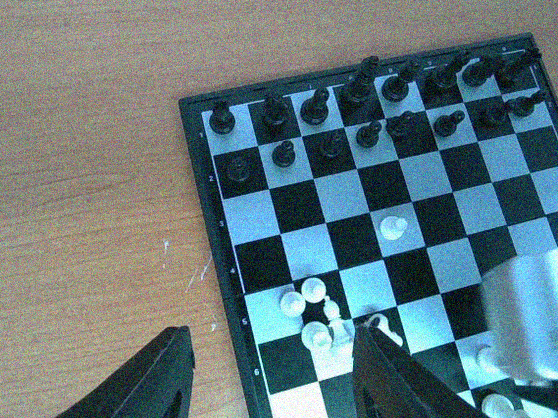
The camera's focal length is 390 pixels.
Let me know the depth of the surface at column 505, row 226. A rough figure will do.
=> 27 centimeters.
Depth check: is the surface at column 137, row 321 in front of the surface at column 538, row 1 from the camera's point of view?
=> Yes.
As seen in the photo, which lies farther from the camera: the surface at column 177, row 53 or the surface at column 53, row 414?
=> The surface at column 177, row 53.
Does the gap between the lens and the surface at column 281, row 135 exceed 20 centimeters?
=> Yes.
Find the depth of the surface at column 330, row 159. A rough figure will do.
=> 27 centimeters.
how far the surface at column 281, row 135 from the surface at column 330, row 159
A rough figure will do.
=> 4 centimeters.
